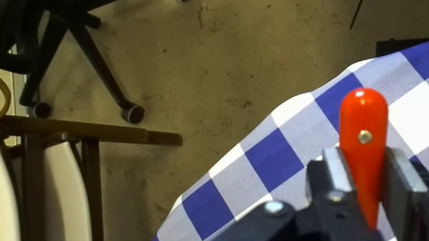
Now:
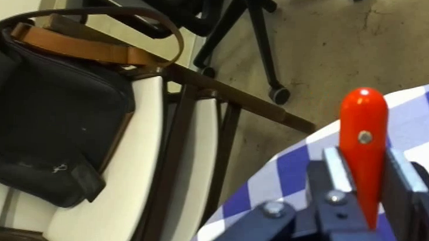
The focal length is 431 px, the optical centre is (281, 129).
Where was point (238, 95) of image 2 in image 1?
[91, 129]
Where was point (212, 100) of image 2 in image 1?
[64, 143]
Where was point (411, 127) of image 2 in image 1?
[312, 135]
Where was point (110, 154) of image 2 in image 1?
out of view
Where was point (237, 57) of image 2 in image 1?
[71, 84]
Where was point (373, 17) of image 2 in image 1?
[207, 14]
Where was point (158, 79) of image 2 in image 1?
out of view
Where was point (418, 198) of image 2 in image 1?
on the gripper
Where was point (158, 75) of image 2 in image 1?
out of view
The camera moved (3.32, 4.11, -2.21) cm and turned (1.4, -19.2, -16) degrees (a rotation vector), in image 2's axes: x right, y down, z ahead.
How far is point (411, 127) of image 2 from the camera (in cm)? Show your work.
Match in image 1: (312, 135)
Lens distortion: small
Corrected for the turn = (312, 135) rotated by (-1.4, 19.2, 16) degrees = (460, 177)
Disparity in y = 177 - 127 = 50 px
Pixels from centre = 177 - 129 = 48 px
Depth = (focal length * move down - pixels from centre * move ahead) / disparity = (431 * 4.11 - 48 * (-2.21)) / 50 = (1771.41 - (-106.08)) / 50 = 1877.49 / 50 = 37.5 cm
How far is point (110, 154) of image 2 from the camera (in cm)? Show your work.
Match in image 1: out of view, so can't triangulate
Estimated depth ~ 97.5 cm
